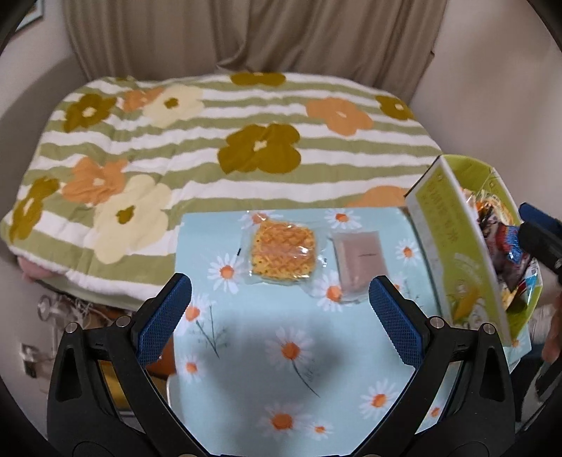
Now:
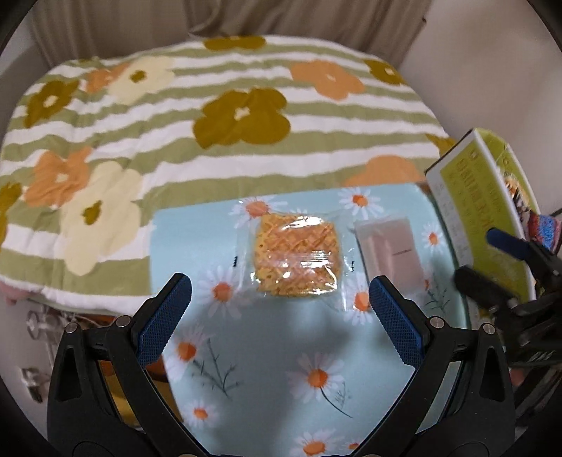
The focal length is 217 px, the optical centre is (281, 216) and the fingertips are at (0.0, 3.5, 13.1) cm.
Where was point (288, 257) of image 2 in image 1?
[276, 250]
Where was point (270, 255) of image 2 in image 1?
[262, 247]
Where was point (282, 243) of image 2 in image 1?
[272, 239]
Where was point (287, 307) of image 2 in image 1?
[272, 287]
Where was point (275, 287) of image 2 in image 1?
[264, 270]
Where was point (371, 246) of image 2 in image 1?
[342, 249]
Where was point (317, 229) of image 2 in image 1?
[299, 232]
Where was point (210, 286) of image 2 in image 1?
[218, 267]
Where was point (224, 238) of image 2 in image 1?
[233, 235]
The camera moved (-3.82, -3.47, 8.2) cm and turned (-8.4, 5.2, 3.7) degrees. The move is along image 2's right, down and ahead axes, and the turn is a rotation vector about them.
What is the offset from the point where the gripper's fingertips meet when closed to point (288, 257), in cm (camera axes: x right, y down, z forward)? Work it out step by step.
Same point in image 1: (276, 250)
Lens distortion: small
With the camera's turn undone = (276, 250) rotated by (8.4, -5.2, -3.7) degrees = (258, 219)
Disparity in y = 219 − 257 = -38 px
Pixels from centre = 219 − 216 = 3 px
Depth = (focal length × move down − pixels from centre × move ahead) ÷ disparity = (217 × (-3.47) − 3 × 8.2) ÷ (-38) = (-752.99 − 24.6) ÷ (-38) = -777.59 ÷ (-38) = 20.5 cm
Right of the camera = (x − centre x) × depth ÷ focal length = (288 − 281) × 20.5 ÷ 217 = 0.7 cm
Down from the camera = (y − centre y) × depth ÷ focal length = (257 − 216) × 20.5 ÷ 217 = 3.9 cm
Offset = (right, down, depth) − fingertips = (0.7, 3.9, 20.5) − (0.0, 3.5, 13.1) = (0.7, 0.4, 7.4) cm
Is that point where the fingertips would close? no
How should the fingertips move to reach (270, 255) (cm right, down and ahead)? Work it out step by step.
Same point in image 1: (262, 247)
Lens distortion: small
With the camera's turn undone = (262, 247) rotated by (8.4, -5.2, -3.7) degrees = (243, 217)
Disparity in y = 217 − 255 = -38 px
Pixels from centre = 217 − 216 = 1 px
Depth = (focal length × move down − pixels from centre × move ahead) ÷ disparity = (217 × (-3.47) − 1 × 8.2) ÷ (-38) = (-752.99 − 8.2) ÷ (-38) = -761.19 ÷ (-38) = 20.0 cm
Right of the camera = (x − centre x) × depth ÷ focal length = (270 − 281) × 20.0 ÷ 217 = -1.0 cm
Down from the camera = (y − centre y) × depth ÷ focal length = (255 − 216) × 20.0 ÷ 217 = 3.6 cm
Offset = (right, down, depth) − fingertips = (-1.0, 3.6, 20.0) − (0.0, 3.5, 13.1) = (-1.0, 0.1, 6.9) cm
Is that point where the fingertips would close? no
